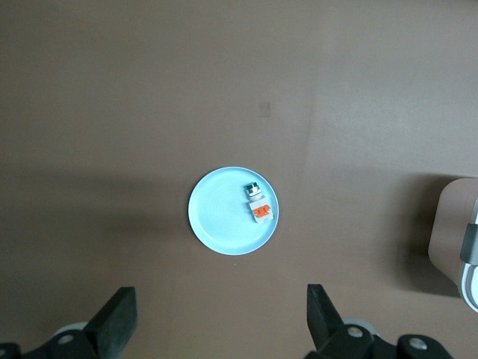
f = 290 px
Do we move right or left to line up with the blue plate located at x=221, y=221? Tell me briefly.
Looks like left.
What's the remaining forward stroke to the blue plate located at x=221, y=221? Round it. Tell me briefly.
About 44 cm, forward only.
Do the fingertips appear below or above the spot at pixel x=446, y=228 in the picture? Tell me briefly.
The fingertips appear below the spot at pixel x=446, y=228 in the picture.
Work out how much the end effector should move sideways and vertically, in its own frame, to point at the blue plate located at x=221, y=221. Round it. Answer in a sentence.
Shift 3 cm to the left and 6 cm down.
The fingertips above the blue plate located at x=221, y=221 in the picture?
No.
